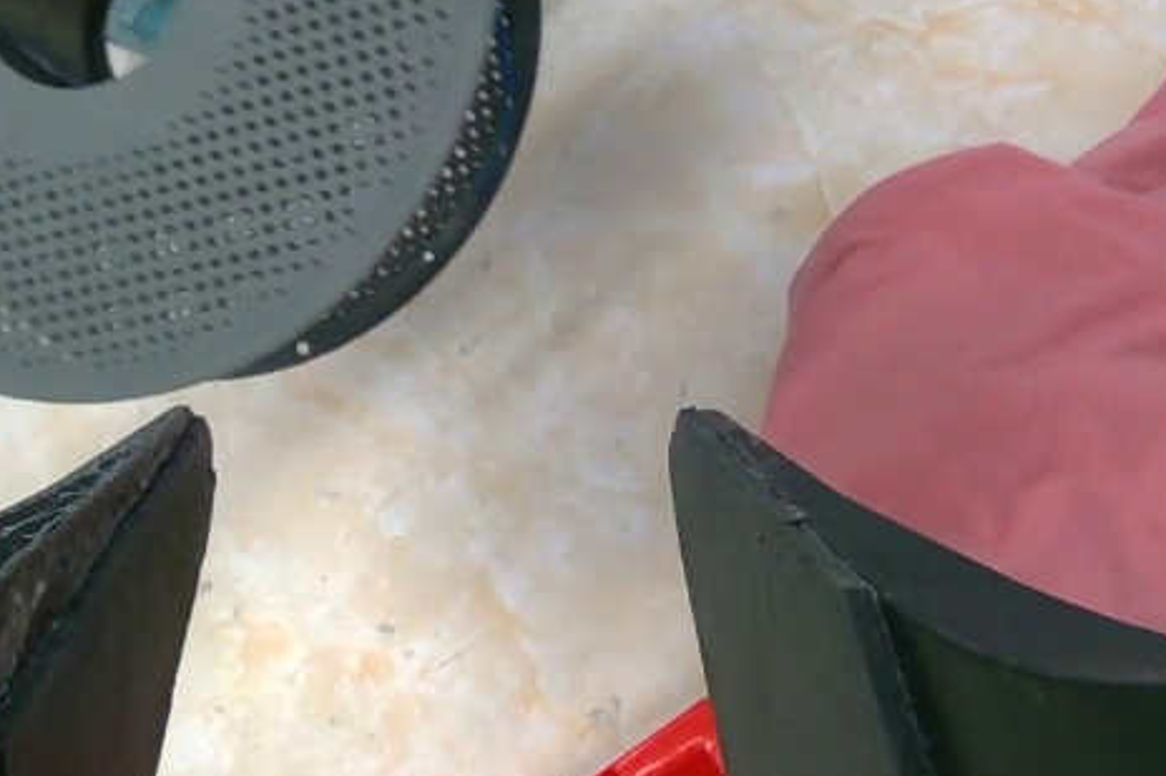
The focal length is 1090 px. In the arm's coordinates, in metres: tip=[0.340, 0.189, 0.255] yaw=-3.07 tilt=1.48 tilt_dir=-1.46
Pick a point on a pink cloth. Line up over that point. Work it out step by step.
Pink cloth: at (1159, 365)
Going straight down, the gripper lands at: (710, 762)
Gap right in the image: about 0.142 m
Gap up in the image: about 0.081 m
Image right, in the arm's axes = (cos(yaw), sin(yaw)) = (cos(-3.07), sin(-3.07)) = (-0.997, -0.072)
Image up, in the arm's axes = (-sin(yaw), cos(yaw)) = (0.072, -0.997)
Move = gap right * image right + gap up * image up = 0.142 * (-0.997, -0.072) + 0.081 * (0.072, -0.997) = (-0.136, -0.091) m
Target = tip + move = (0.340, 0.189) + (-0.136, -0.091) = (0.204, 0.098) m
Length of the move = sqrt((-0.136)^2 + (-0.091)^2) = 0.164 m
Lined up before the move (within 0.02 m)? 0.164 >= 0.02, so no
